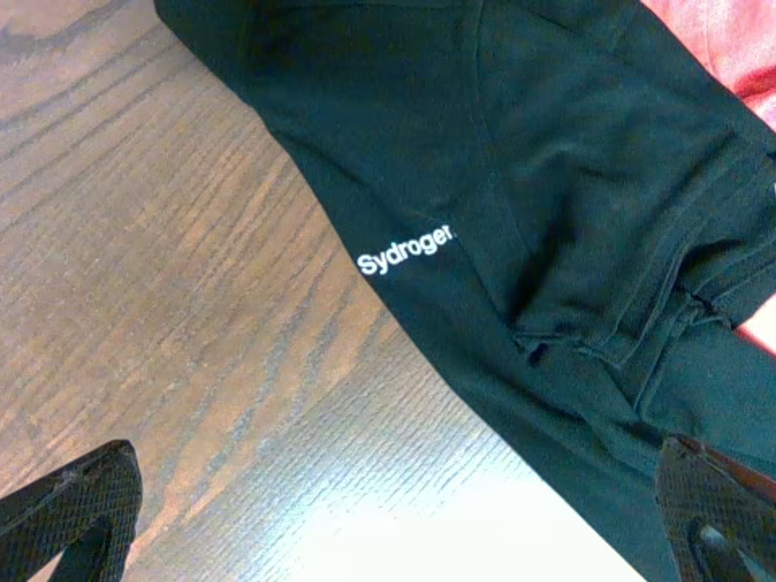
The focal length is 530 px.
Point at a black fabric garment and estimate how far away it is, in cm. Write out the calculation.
Location: (576, 210)
Edge pixels: (439, 371), (720, 87)
Span in the image = √((720 - 439)² + (371 - 87)²) = 400 px
Real span ≈ 22.2 cm
Distance from the camera = focal length · real span / span in the image = 530 · 22.2 / 400 = 29.4 cm
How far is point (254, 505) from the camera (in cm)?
30.9
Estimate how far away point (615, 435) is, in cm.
29.3
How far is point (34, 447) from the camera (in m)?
0.306
